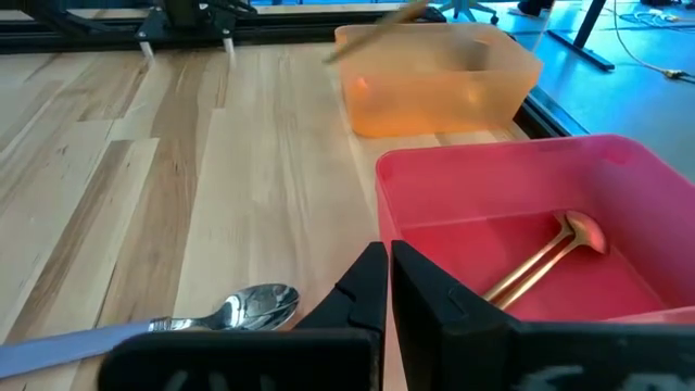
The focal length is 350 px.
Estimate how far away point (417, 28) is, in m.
0.41
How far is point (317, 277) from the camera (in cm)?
23.4
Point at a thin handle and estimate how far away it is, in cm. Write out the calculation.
Position in the image: (39, 353)
Edge pixels: (71, 332), (78, 359)
Size in the image = √((78 - 71)² + (359 - 332)²) = 28 px
True size ≈ 1.6 cm
Distance = focal length · true size / size in the image = 350 · 1.6 / 28 = 20.0 cm
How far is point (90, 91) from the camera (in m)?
0.40
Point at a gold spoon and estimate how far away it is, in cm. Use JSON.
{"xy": [590, 237], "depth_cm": 24.4}
